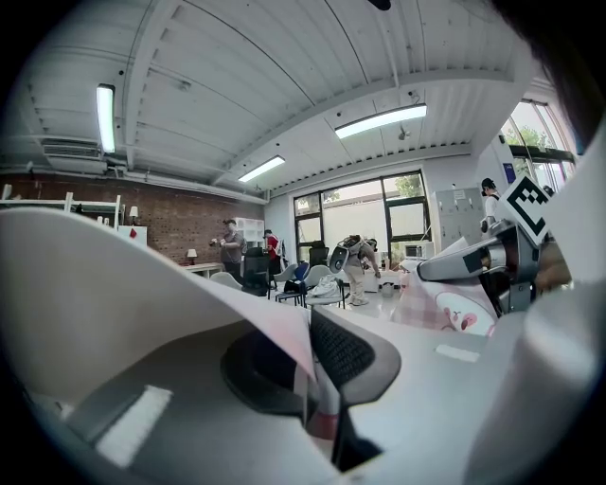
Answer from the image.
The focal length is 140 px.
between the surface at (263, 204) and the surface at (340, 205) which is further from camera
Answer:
The surface at (263, 204) is deeper.
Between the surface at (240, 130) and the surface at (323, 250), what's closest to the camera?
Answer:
The surface at (240, 130) is in front.
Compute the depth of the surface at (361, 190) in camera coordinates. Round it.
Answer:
It's about 3.2 meters away.
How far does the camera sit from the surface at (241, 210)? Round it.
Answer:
I'd say 3.9 meters.
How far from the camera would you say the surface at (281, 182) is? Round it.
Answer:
Approximately 3.7 meters.
